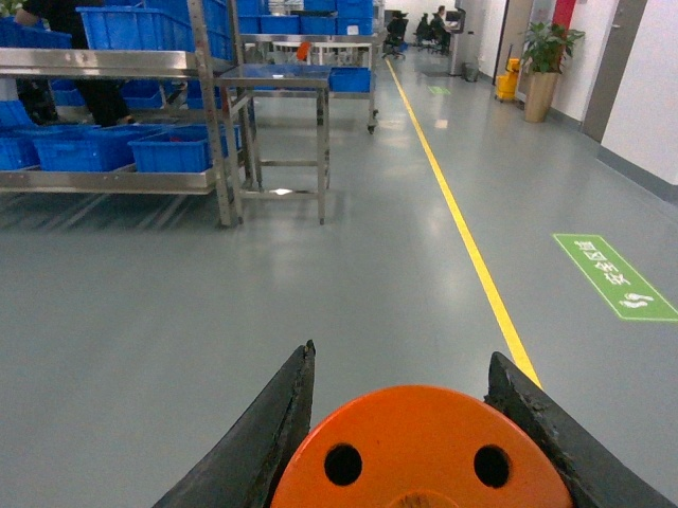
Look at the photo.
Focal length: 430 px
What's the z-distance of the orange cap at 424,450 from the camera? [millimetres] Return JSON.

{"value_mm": 64}

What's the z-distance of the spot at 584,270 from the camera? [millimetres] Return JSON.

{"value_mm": 2050}

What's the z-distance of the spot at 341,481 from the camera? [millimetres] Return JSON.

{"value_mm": 62}

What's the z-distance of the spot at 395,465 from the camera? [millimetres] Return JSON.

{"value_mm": 61}

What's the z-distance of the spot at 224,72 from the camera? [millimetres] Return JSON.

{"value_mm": 2264}

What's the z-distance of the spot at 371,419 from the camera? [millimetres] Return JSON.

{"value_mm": 65}

